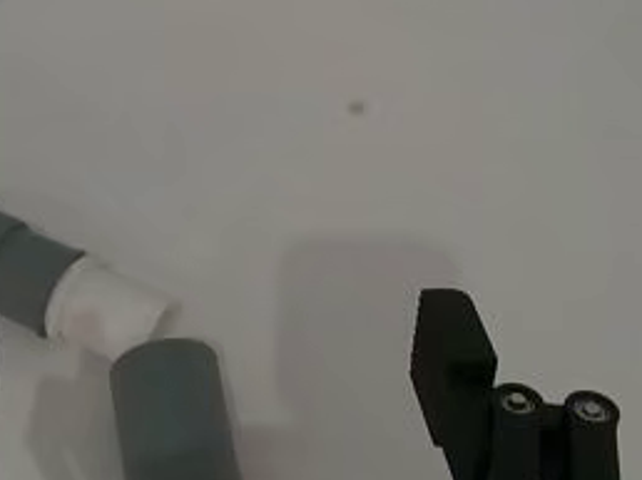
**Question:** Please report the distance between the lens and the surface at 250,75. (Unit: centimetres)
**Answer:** 31

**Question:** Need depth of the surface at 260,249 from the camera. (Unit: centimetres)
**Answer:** 28

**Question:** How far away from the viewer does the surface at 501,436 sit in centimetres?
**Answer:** 15

